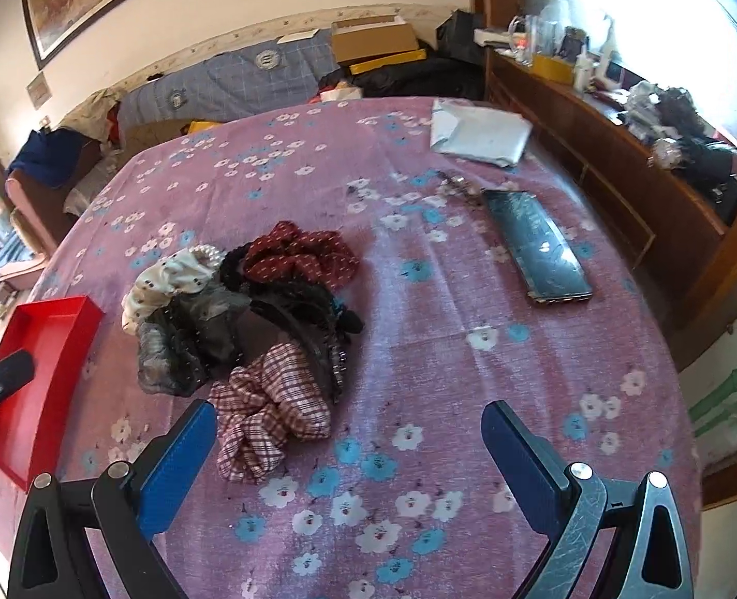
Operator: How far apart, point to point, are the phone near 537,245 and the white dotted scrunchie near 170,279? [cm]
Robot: About 33.5 cm, straight-line.
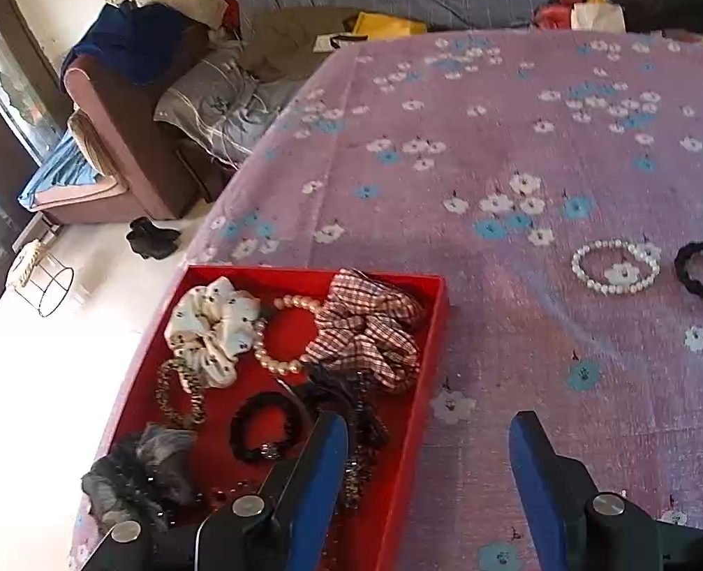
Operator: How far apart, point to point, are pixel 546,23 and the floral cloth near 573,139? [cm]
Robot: About 97.1 cm, straight-line.
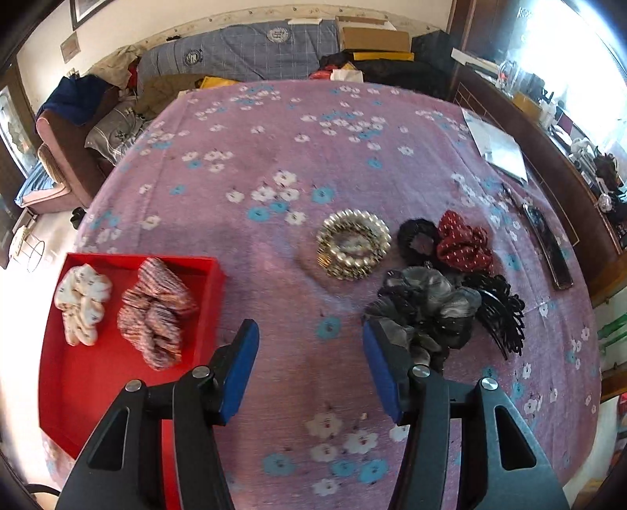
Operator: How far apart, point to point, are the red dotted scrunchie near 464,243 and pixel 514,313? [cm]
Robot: About 9.3 cm, straight-line.
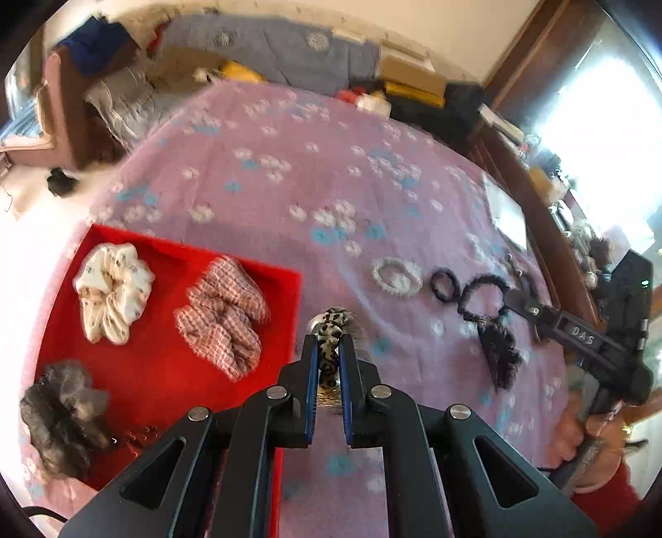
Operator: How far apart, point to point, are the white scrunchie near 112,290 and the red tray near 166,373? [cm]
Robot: About 8.8 cm, straight-line.
